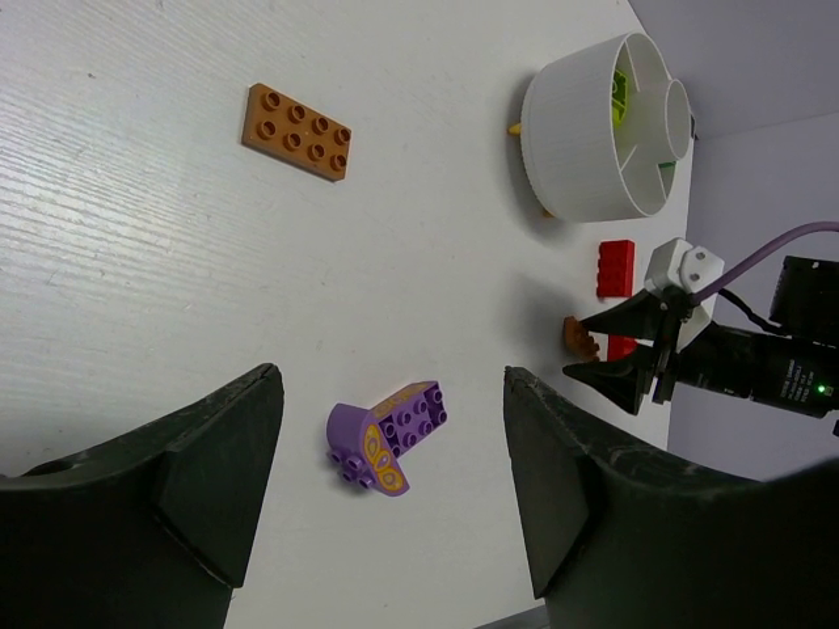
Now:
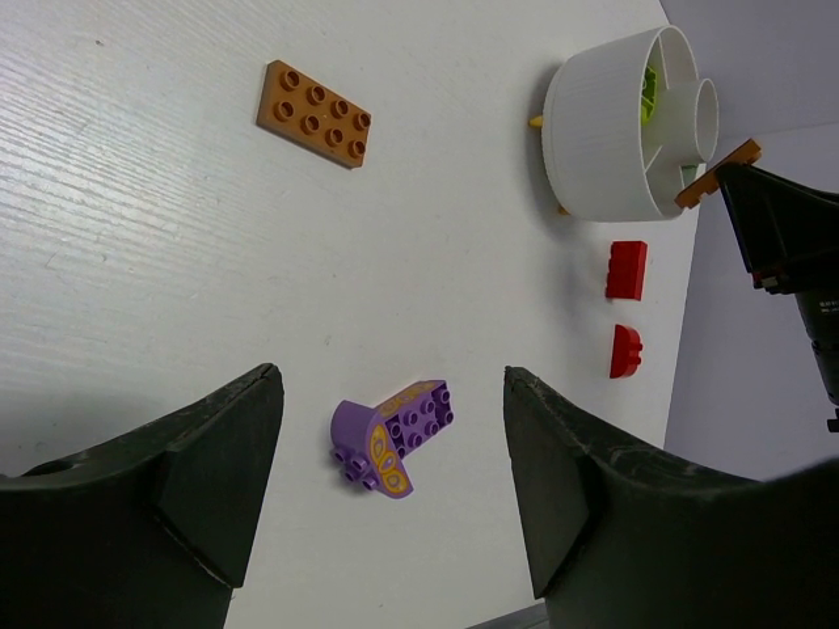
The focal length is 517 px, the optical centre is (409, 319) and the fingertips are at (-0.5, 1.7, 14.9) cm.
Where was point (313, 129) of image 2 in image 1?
[296, 145]
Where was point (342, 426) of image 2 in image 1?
[338, 428]
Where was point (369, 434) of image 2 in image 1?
[362, 433]
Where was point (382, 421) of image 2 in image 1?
[375, 421]
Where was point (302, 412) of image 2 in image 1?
[298, 415]
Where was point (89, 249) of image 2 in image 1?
[88, 266]
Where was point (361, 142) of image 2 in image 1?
[342, 155]
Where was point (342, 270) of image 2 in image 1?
[331, 278]
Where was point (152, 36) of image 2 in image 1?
[140, 66]
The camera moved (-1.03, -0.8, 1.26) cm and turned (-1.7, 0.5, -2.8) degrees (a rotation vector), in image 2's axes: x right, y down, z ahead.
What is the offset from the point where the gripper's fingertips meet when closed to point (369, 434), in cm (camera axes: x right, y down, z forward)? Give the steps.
Match in image 1: (362, 433)
Lens distortion: small
Without the rotation = (362, 433) rotated by (1.7, -0.5, 2.8) degrees = (353, 415)
Parallax in y = 415 − 434 = -19 px
Pixels from centre = 415 − 319 = 96 px
Depth = (focal length × move down − pixels from centre × move ahead) / parallax = (517 × (-0.8) − 96 × 1.26) / (-19) = (-413.6 − 120.96) / (-19) = -534.56 / (-19) = 28.1 cm
Right of the camera = (x − centre x) × depth / focal length = (369 − 409) × 28.1 / 517 = -2.2 cm
Down from the camera = (y − centre y) × depth / focal length = (434 − 319) × 28.1 / 517 = 6.3 cm
Offset = (right, down, depth) − fingertips = (-2.2, 6.3, 28.1) − (-0.5, 1.7, 14.9) = (-1.7, 4.6, 13.2) cm
Between the fingers? no
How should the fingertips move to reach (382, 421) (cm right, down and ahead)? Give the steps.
Match in image 1: (375, 421)
Lens distortion: small
Without the rotation = (375, 421) rotated by (1.7, -0.5, 2.8) degrees = (366, 403)
Parallax in y = 403 − 421 = -18 px
Pixels from centre = 403 − 319 = 84 px
Depth = (focal length × move down − pixels from centre × move ahead) / parallax = (517 × (-0.8) − 84 × 1.26) / (-18) = (-413.6 − 105.84) / (-18) = -519.44 / (-18) = 28.9 cm
Right of the camera = (x − centre x) × depth / focal length = (382 − 409) × 28.9 / 517 = -1.5 cm
Down from the camera = (y − centre y) × depth / focal length = (421 − 319) × 28.9 / 517 = 5.7 cm
Offset = (right, down, depth) − fingertips = (-1.5, 5.7, 28.9) − (-0.5, 1.7, 14.9) = (-1.0, 4.0, 14.0) cm
Between the fingers? no
